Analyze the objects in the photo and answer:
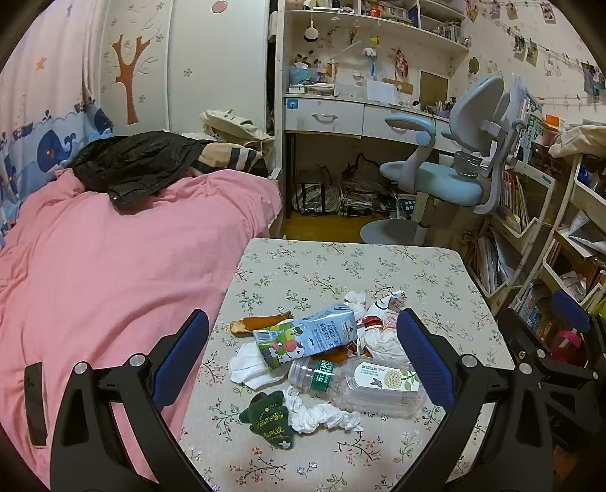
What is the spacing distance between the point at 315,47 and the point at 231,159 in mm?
1251

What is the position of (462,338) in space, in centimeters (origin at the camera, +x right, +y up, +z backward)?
(27.4, -15.6, -30.5)

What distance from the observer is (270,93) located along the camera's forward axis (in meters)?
1.012

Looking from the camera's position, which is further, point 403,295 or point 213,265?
point 213,265

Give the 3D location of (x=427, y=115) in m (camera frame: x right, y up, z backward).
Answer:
(0.704, 0.735, -1.020)

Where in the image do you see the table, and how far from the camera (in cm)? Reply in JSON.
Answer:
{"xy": [379, 265], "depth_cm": 47.0}

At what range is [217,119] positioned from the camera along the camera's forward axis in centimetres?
89.3

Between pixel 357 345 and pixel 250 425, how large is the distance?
0.598 ft

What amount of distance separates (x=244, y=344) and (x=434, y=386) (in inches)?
10.97

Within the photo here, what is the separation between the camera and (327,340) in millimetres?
266

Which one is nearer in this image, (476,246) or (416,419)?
(416,419)

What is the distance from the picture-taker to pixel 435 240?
101.1cm

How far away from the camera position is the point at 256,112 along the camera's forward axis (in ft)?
3.410

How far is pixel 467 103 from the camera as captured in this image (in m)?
0.461

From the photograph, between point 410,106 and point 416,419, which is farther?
point 410,106

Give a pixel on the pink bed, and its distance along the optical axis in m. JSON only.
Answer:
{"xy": [114, 265], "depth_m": 0.315}

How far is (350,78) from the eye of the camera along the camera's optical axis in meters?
1.345

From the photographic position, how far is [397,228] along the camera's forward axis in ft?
3.630

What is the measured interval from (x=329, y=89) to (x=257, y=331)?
120.5 centimetres
